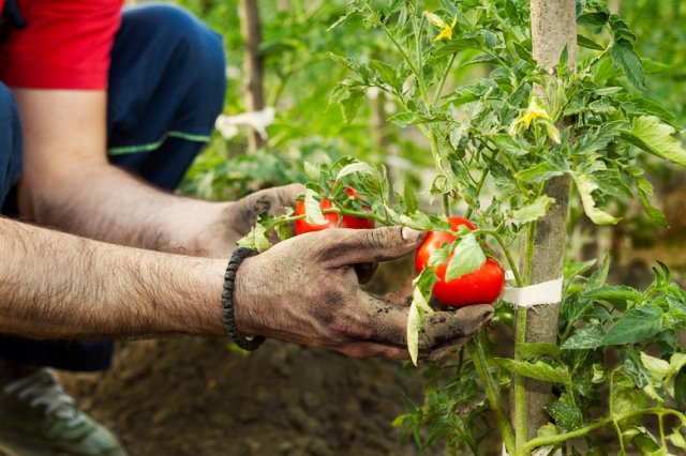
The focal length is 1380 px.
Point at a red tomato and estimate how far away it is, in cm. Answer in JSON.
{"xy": [466, 283], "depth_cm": 97.5}
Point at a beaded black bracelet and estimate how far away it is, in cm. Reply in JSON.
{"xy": [229, 301], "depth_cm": 103.5}
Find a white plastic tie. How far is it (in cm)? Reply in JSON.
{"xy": [533, 293], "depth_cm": 101.6}
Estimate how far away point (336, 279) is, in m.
1.00
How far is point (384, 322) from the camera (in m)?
0.99
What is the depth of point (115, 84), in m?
1.50
